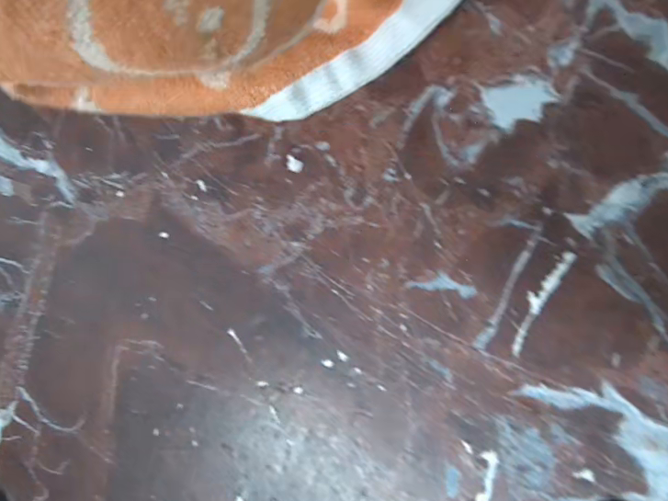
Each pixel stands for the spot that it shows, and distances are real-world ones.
The distance from the spot at (x=90, y=196) to the spot at (x=90, y=394) is 79 mm.
The estimated depth of the spot at (x=42, y=366) from the camera is 278 mm.
Of the spot at (x=523, y=233) and the spot at (x=90, y=394), nearest the camera position is the spot at (x=523, y=233).
From where the picture was taken, the spot at (x=365, y=457) is about 209 mm away.
The spot at (x=90, y=196) is at a depth of 269 mm.
Measured from the camera, the spot at (x=556, y=91) is 184 mm away.
